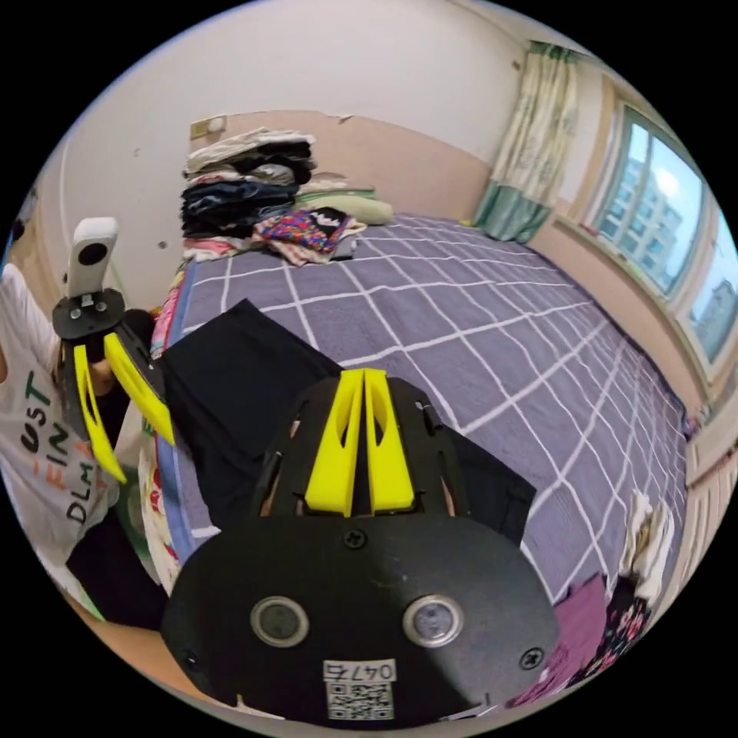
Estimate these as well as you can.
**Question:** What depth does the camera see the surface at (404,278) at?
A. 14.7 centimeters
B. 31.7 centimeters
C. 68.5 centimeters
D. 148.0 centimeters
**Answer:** C

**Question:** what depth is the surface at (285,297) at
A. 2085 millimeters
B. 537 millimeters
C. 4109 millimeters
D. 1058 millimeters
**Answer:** B

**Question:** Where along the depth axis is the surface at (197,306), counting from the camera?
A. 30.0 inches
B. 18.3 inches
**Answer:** B

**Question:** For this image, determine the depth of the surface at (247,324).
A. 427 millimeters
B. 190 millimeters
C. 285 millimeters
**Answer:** A

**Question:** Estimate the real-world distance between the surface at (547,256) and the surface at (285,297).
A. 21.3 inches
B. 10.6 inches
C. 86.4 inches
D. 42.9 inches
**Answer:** C

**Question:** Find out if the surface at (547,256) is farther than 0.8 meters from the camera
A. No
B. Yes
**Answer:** B

